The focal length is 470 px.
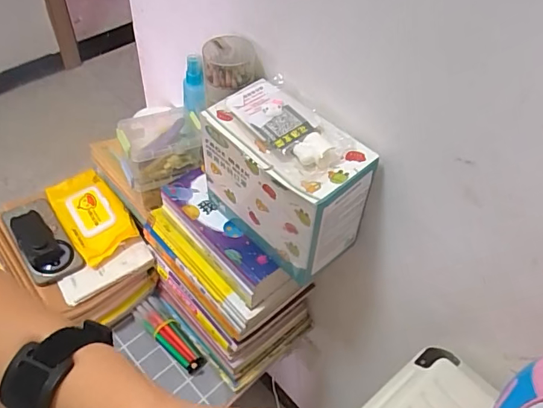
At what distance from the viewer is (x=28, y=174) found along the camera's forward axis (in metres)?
1.612

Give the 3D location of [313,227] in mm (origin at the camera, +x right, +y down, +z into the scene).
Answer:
(43, 25, 484)

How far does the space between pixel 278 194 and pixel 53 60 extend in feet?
7.112

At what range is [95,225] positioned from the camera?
779mm

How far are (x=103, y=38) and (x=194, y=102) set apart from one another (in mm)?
1676

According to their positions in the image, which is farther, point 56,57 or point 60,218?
point 56,57

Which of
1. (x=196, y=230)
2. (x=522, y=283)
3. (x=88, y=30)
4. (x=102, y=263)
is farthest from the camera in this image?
(x=88, y=30)

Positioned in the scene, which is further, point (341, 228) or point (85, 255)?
point (85, 255)

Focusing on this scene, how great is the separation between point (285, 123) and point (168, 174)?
27.5 cm

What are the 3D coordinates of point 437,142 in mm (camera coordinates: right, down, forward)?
(155, -58, 442)

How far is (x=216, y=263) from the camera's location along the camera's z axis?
633 mm

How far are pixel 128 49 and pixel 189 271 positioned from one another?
5.032 ft

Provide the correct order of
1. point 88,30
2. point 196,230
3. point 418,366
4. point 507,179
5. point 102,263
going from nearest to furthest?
point 507,179
point 418,366
point 196,230
point 102,263
point 88,30

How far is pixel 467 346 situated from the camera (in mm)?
544

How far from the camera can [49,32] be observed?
1.741 metres

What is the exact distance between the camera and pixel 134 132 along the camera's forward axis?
714 mm

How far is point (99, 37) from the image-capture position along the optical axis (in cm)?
212.8

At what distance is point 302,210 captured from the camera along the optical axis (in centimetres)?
47.8

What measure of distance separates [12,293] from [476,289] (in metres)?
0.440

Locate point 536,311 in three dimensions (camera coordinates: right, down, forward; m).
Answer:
(0.253, 0.102, 0.456)

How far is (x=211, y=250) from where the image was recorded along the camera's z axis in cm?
63.0

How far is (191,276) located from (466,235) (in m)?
0.382
